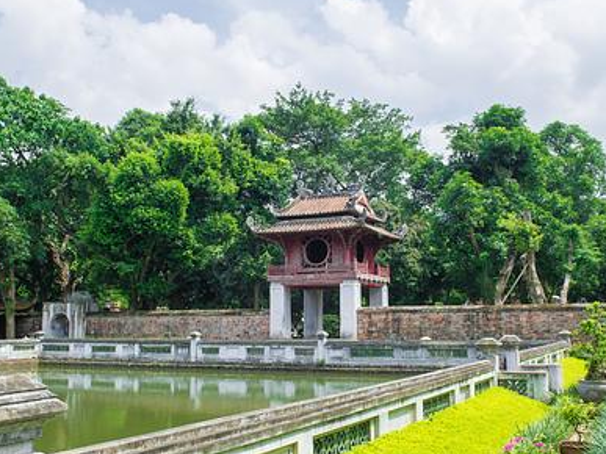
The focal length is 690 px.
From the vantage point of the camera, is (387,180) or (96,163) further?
(387,180)

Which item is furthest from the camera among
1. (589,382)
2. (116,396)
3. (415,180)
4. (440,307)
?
(415,180)

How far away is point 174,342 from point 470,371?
51.3ft

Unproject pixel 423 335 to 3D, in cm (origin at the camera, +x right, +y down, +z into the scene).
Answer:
(504, 455, 2865)

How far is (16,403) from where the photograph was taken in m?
3.78

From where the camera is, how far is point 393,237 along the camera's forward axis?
32.7m

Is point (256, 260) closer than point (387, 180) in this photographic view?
Yes

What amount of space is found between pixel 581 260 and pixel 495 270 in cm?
469

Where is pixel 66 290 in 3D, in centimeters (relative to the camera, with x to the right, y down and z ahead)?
(-1330, 358, 3898)

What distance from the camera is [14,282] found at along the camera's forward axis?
35298 millimetres

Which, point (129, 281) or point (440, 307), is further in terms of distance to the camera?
point (129, 281)

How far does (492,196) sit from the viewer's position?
34178 millimetres

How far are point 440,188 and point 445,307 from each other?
36.3ft

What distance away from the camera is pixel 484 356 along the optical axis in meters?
16.8

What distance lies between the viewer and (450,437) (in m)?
9.56

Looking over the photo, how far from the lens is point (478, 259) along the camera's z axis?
34.4 metres

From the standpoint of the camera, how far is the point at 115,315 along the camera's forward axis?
34.3 metres

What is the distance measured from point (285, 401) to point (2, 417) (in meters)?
13.5

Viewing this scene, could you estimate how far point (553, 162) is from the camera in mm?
42011

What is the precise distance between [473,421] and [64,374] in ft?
60.9

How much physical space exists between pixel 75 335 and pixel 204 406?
1984 cm

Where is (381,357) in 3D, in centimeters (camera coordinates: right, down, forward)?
(260, 434, 2276)

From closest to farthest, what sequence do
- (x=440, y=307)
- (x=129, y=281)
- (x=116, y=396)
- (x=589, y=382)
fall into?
(x=589, y=382)
(x=116, y=396)
(x=440, y=307)
(x=129, y=281)
